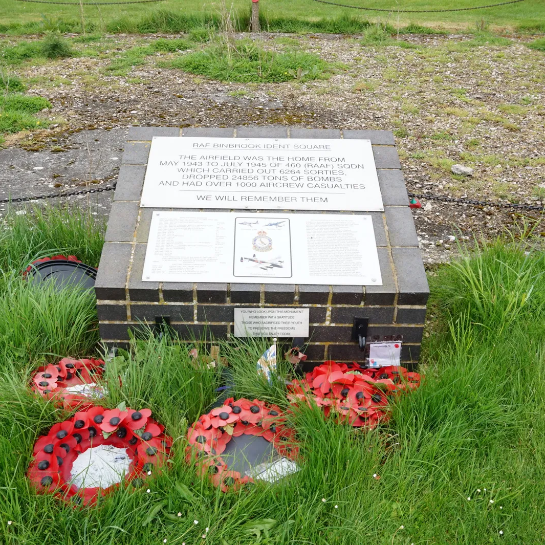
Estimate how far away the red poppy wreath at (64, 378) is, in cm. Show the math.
Edges: (29, 383), (96, 383)
Real size ≈ 34.3 cm
Size in the image = 96 − 29 = 67 px
Focal length ≈ 620 px
Depth = focal length × real size ÷ size in the image = 620 × 34.3 ÷ 67 = 317.4 cm
